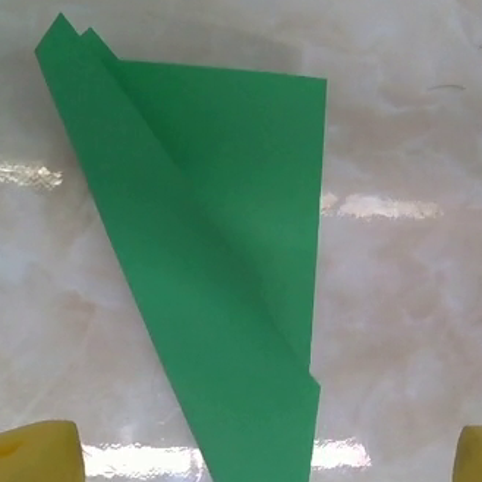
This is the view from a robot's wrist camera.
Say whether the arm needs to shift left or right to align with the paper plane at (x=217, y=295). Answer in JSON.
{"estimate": "left"}
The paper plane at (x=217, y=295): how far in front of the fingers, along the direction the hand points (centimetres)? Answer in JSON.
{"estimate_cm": 8.0}
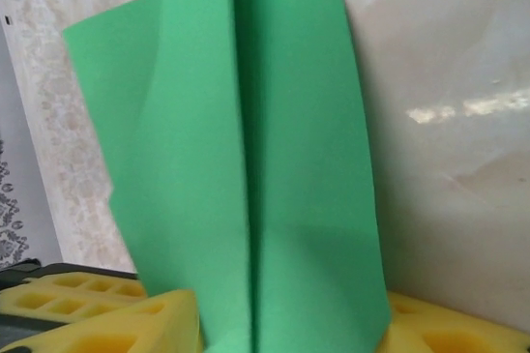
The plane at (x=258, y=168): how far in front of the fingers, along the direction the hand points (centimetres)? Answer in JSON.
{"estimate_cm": 1.4}
